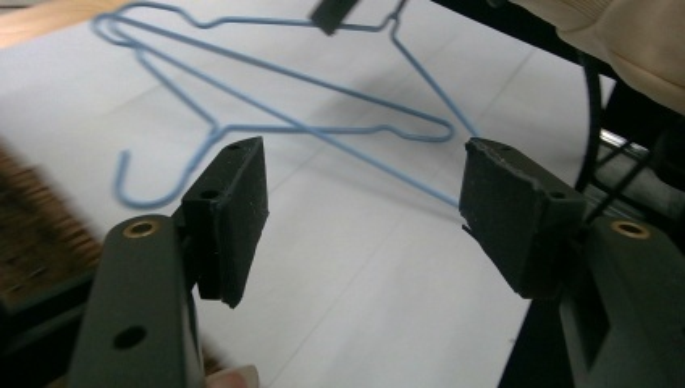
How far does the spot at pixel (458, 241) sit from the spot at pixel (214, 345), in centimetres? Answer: 18.3 centimetres
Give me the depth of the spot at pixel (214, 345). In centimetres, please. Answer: 20.0 centimetres
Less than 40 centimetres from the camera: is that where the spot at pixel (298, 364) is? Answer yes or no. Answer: yes
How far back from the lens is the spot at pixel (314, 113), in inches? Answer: 13.1 inches
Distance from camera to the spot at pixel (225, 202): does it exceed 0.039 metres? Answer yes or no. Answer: yes
